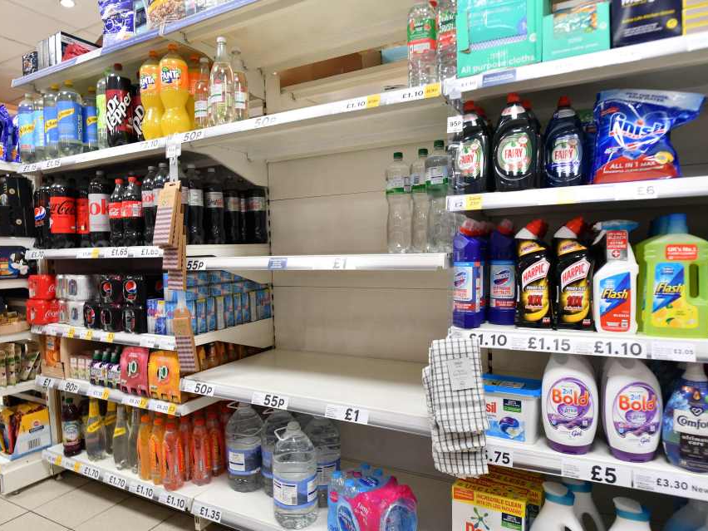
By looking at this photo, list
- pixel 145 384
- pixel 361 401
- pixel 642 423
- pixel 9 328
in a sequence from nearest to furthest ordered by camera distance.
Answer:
pixel 642 423, pixel 361 401, pixel 145 384, pixel 9 328

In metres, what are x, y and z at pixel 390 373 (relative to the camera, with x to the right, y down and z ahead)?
(0.17, 0.50, 2.05)

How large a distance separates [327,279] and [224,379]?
0.74 meters

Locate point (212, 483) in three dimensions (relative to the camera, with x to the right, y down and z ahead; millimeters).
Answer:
(-712, 1091, 2200)

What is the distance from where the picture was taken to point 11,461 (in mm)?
2568

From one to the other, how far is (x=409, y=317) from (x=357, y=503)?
876mm

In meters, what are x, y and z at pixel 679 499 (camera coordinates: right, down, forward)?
(1.15, 0.83, 1.60)

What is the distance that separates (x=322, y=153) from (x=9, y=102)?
20.5ft

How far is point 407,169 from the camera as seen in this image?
202 cm

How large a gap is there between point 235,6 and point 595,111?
1.44m

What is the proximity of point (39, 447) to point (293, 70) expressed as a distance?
2783 mm

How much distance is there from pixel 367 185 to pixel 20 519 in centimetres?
253

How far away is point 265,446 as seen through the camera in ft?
6.89

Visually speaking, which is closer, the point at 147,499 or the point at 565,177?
the point at 565,177

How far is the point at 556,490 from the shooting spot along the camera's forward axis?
1.38 m

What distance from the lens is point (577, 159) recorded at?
1352 millimetres

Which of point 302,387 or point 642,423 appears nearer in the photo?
point 642,423

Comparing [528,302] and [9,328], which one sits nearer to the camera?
[528,302]

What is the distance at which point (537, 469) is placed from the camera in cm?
134

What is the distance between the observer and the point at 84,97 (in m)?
2.72

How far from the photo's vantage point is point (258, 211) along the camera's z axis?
2.46m

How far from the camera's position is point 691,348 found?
118cm

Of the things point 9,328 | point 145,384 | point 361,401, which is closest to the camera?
point 361,401
